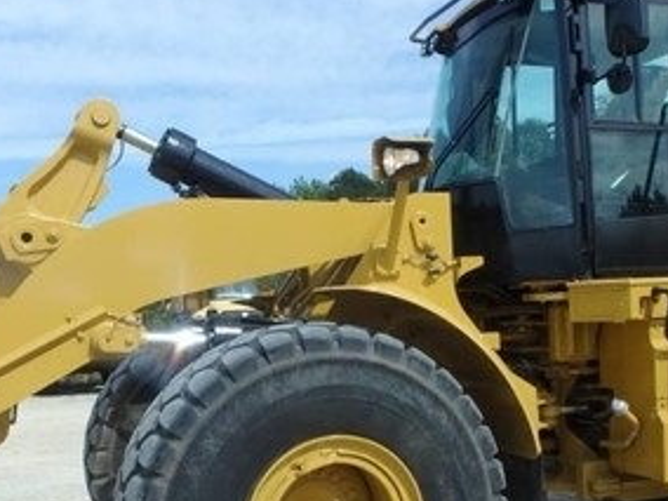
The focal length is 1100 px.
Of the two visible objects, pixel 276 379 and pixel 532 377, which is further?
pixel 532 377

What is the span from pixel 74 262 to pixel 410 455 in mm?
1419

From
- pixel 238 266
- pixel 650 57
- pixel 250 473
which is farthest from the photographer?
pixel 650 57

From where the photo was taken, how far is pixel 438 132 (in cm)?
546

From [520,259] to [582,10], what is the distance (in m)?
1.12

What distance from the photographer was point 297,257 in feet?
14.2

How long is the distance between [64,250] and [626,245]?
246 cm

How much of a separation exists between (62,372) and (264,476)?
952 mm

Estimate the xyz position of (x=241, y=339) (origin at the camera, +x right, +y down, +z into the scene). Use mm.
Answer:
(-309, 300, 3709)

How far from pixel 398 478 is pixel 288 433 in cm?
43

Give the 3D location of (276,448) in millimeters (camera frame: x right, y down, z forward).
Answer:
(-190, 651, 3616)

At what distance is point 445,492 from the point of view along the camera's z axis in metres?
3.80

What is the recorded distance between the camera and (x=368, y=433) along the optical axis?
12.2 feet

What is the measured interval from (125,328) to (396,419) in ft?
3.58

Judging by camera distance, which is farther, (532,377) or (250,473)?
(532,377)

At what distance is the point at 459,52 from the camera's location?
5328 mm

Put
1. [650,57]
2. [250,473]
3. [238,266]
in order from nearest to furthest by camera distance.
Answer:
[250,473], [238,266], [650,57]

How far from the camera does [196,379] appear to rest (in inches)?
141

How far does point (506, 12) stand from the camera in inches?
196

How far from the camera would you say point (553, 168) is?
4867 mm

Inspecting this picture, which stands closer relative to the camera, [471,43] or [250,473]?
[250,473]

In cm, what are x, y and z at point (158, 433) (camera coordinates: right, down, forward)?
(-56, 58, 352)

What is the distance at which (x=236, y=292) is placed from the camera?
547cm
